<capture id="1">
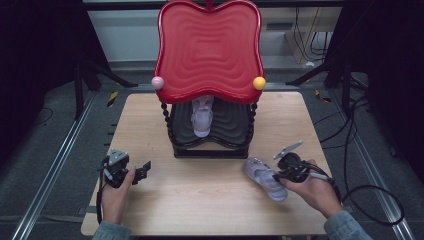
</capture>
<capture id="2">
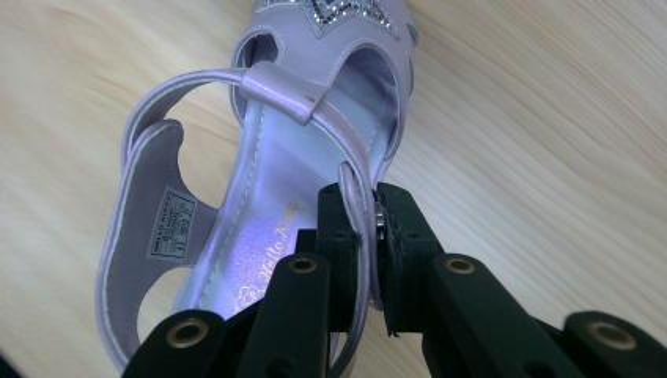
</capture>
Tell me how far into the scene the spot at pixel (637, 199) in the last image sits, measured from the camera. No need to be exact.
Roughly 6 in.
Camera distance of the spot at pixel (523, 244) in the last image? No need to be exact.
Roughly 6 in.
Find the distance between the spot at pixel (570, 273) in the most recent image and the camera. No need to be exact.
Roughly 6 in.
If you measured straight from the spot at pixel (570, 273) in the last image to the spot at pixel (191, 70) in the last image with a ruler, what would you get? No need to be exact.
Roughly 8 in.
